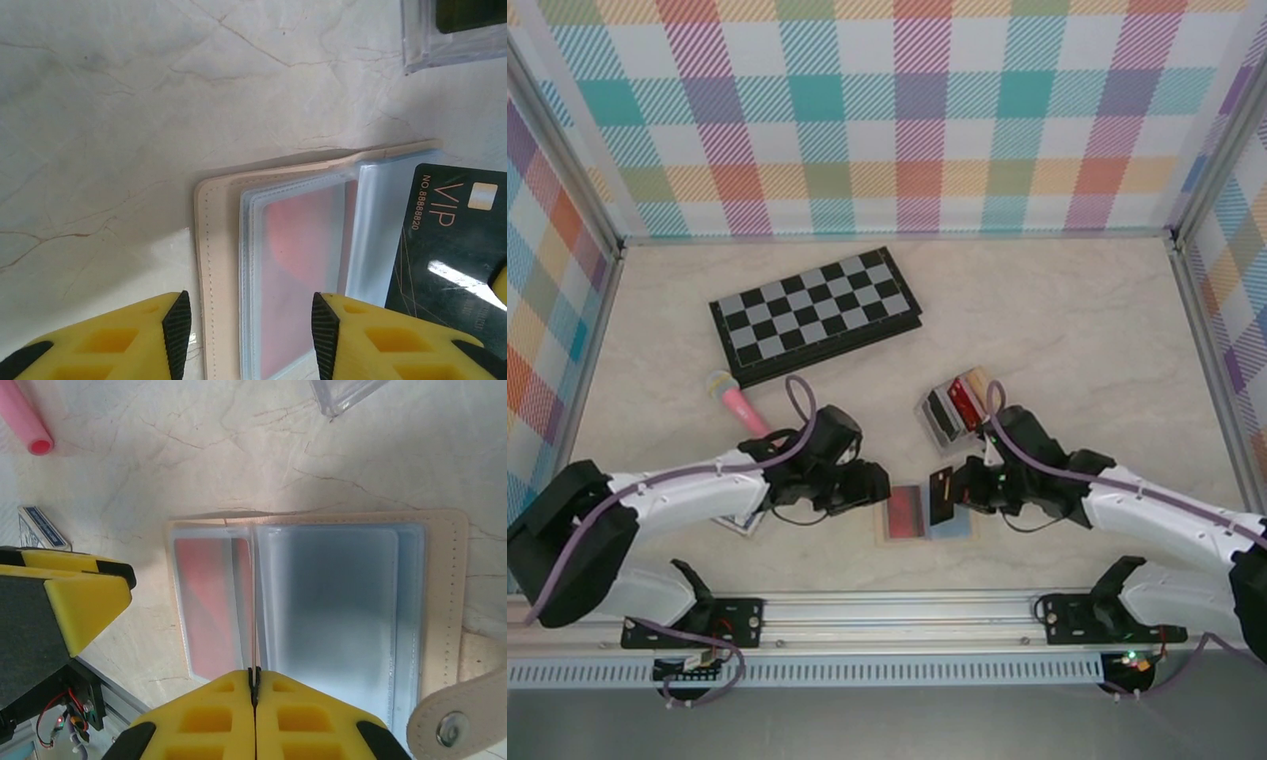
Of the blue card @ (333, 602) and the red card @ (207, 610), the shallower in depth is the blue card.
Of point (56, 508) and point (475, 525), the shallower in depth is point (475, 525).
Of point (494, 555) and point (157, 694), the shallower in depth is point (494, 555).
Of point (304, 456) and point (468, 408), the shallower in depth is point (468, 408).
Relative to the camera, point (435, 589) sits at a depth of 11 centimetres.
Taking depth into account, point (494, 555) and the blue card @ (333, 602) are 6 centimetres apart.
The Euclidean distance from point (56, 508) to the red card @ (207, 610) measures 23 centimetres.
